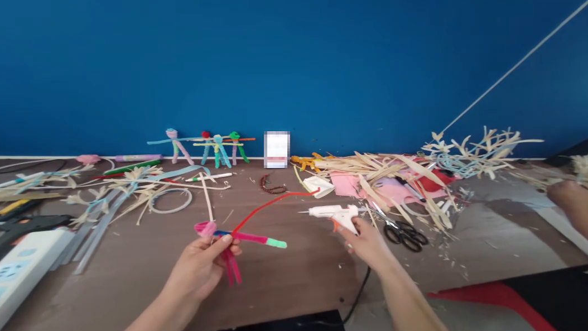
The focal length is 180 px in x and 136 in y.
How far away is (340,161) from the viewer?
0.631 meters

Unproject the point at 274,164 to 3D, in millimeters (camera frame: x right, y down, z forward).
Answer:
(-62, -6, 574)

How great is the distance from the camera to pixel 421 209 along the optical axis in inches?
20.61

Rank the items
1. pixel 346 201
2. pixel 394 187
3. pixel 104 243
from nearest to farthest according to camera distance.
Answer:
1. pixel 104 243
2. pixel 346 201
3. pixel 394 187

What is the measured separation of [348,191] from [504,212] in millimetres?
496

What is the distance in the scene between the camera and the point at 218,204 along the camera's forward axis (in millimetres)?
446

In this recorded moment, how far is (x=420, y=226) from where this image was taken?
0.475 meters

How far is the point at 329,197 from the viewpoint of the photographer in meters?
0.520

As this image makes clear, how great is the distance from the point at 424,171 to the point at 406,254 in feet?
1.103

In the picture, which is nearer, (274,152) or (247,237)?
(247,237)

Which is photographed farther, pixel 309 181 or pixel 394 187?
pixel 394 187

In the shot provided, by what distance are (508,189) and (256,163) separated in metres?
0.898

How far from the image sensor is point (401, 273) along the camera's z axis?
286mm

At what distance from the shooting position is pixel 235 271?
273mm

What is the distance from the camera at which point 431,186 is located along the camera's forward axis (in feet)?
1.941

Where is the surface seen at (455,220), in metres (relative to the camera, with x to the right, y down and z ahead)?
(0.446, 0.203, 0.511)

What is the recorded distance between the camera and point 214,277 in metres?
0.263

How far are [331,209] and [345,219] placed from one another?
3.8cm

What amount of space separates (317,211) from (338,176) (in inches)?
9.40

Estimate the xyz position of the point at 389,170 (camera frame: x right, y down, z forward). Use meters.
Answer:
(0.322, 0.023, 0.617)

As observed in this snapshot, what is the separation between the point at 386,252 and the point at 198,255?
0.288 m

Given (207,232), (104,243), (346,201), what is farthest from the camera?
(346,201)

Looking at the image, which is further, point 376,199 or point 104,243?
point 376,199
